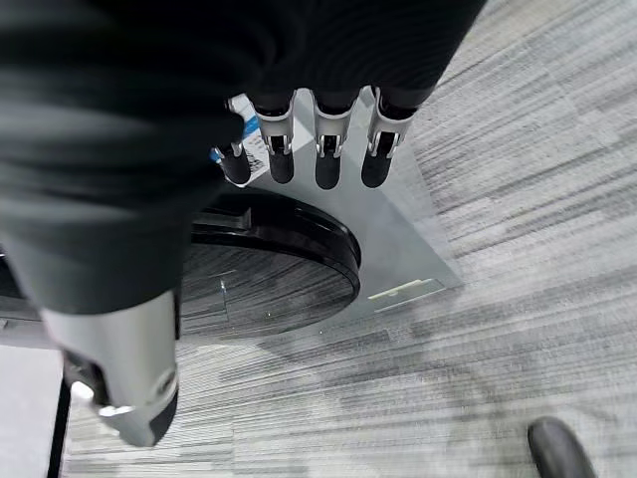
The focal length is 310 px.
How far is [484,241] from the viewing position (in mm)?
560

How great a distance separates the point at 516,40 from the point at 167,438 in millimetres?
1246

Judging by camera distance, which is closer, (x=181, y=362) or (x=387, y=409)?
(x=387, y=409)

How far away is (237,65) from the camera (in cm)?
5.1

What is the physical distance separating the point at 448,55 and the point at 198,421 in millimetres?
939

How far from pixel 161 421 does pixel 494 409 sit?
56.9cm

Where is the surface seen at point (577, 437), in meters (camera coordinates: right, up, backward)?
(0.379, -0.253, -0.427)

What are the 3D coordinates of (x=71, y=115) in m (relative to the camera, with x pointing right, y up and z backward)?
(-0.029, 0.018, -0.040)

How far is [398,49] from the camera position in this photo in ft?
0.20

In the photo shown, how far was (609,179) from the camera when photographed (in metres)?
0.49

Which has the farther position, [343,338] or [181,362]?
[181,362]

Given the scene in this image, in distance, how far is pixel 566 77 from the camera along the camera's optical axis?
55.7 centimetres

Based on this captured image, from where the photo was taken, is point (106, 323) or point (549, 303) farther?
point (549, 303)

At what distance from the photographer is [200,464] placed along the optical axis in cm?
77.5

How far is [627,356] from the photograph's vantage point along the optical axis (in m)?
0.42

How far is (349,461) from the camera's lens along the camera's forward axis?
581mm

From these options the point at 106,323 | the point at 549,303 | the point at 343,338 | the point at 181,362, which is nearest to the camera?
the point at 106,323

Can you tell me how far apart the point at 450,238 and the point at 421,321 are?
0.541 ft

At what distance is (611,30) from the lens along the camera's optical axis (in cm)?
53.3

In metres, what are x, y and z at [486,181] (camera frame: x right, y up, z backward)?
(0.340, 0.135, -0.585)

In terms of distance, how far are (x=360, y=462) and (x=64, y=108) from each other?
2.219 ft

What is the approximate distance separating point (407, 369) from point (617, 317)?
0.31 metres

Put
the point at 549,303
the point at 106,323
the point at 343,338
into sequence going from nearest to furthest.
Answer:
the point at 106,323
the point at 549,303
the point at 343,338
